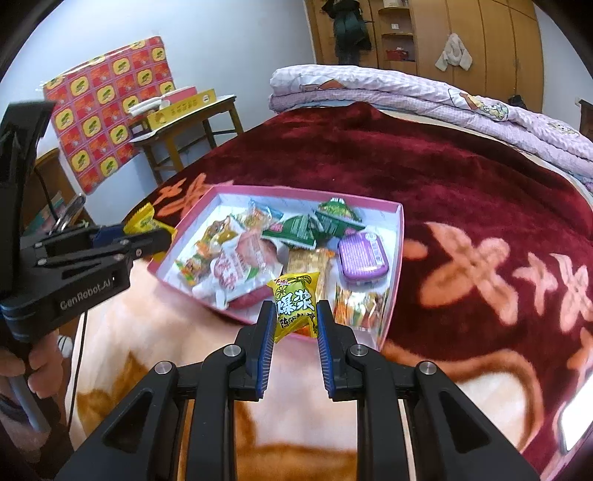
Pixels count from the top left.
- Need the farther of point (136, 175) and the pink tray located at (393, 296) from the camera.
- Point (136, 175), by depth.
- How far does the camera sit from the purple tin located at (363, 255), in m?
- The depth is 0.219 meters.
- Tell me the distance from the viewpoint to point (159, 125). Answer in m.
- Around 0.895 meters.
- From the camera, how far is point (363, 319), in m?
- I'd estimate 0.175 meters.
- depth of point (451, 251)
Answer in m.
- Around 0.223 meters.
- Tell me which of point (159, 301) and point (117, 183) is more distant from the lens.
- Point (117, 183) lies farther out.
- Please give distance of the purple tin located at (363, 255) from point (136, 175). Answer in m.
- It's about 1.462 meters.
